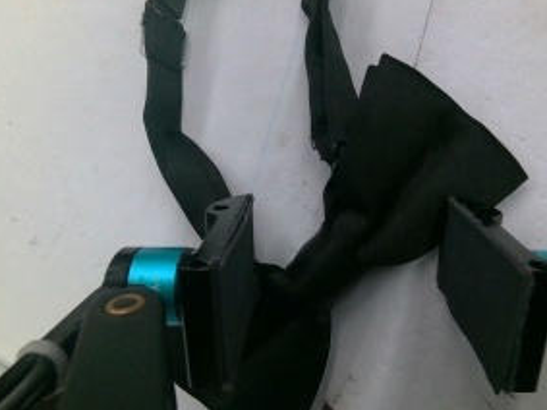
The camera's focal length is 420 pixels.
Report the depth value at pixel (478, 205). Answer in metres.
0.084 m
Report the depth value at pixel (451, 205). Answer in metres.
0.085 m
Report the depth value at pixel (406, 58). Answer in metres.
0.116 m
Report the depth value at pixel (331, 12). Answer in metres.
0.126 m
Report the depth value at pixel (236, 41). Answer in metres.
0.135 m
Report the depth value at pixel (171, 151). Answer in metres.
0.126 m
